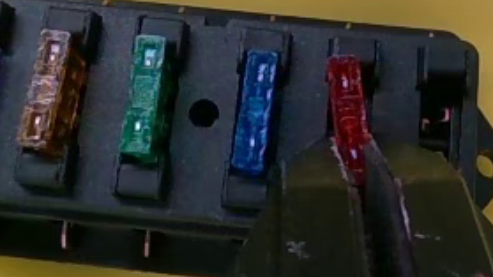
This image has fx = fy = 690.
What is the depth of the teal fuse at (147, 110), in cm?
11.0
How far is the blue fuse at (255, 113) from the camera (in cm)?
11.0
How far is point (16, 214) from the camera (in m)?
0.114
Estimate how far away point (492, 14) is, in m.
0.143
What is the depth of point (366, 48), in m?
0.115
